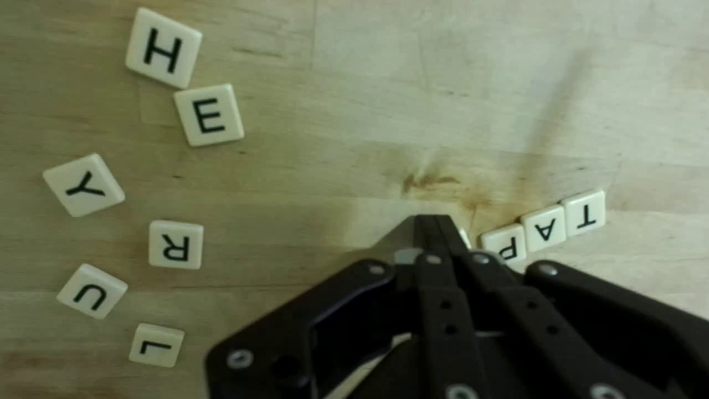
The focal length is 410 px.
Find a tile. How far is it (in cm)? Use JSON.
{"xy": [82, 183], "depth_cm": 14.0}
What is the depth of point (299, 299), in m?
0.106
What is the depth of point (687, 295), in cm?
21.8
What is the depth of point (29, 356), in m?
0.171
